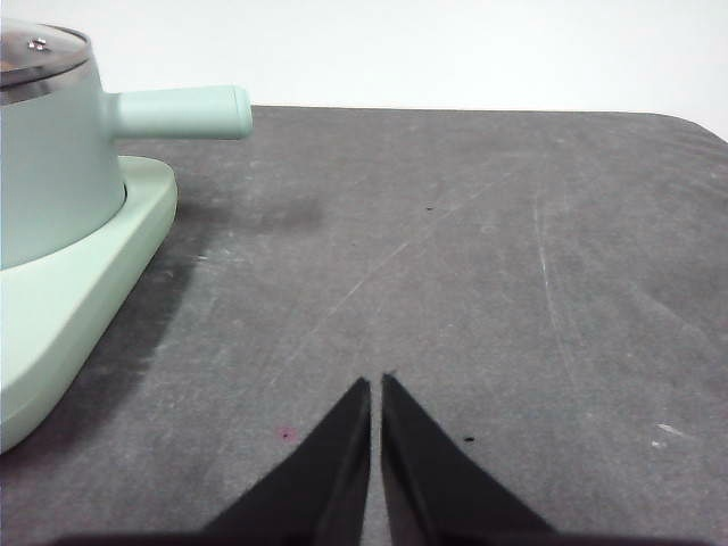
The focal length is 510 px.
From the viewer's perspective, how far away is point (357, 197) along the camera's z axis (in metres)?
0.466

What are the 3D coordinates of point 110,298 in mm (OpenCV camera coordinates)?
(-138, 14, 272)

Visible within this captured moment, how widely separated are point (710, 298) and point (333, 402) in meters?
0.272

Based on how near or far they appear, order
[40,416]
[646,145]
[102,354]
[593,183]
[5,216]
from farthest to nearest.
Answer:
1. [646,145]
2. [593,183]
3. [102,354]
4. [5,216]
5. [40,416]

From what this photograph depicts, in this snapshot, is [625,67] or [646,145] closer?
[646,145]

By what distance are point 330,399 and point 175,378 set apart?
0.085 metres

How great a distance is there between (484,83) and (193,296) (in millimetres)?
502

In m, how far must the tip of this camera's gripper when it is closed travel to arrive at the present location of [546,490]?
0.148

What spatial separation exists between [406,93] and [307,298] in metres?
0.434

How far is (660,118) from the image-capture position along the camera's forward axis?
0.693 m

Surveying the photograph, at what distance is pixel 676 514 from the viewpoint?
223 mm

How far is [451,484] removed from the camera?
7.7 centimetres

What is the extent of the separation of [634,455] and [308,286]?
0.699 ft

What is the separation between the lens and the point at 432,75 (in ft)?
2.192

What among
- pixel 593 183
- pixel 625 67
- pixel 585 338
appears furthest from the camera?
pixel 625 67

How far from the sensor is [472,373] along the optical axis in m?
0.288

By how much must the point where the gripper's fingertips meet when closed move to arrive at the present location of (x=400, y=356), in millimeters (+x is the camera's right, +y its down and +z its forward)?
(15, 20, 174)

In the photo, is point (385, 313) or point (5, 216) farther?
point (385, 313)

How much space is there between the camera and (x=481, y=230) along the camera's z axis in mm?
422

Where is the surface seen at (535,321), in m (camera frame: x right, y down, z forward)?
(0.104, 0.032, 0.328)

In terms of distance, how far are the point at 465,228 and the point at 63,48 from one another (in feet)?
0.974

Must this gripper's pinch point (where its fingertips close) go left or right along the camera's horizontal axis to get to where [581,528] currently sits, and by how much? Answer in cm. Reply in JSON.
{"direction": "right", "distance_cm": 8.7}

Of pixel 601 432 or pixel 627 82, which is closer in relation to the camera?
pixel 601 432

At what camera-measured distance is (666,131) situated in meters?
0.651

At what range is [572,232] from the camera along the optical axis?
42.6 cm

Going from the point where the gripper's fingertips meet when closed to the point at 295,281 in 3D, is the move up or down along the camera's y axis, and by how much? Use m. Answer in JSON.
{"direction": "up", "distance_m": 0.023}

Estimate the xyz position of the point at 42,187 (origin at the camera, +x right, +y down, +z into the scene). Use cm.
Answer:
(-16.7, -4.3, 26.0)
